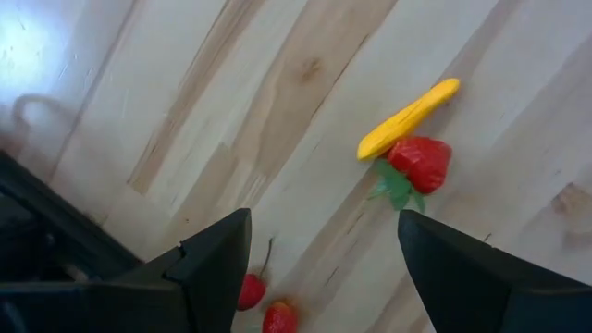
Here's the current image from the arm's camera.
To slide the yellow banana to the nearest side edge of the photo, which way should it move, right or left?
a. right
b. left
a
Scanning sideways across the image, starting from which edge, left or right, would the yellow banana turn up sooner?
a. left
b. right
b
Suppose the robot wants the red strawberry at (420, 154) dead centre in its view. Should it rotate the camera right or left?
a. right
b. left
a
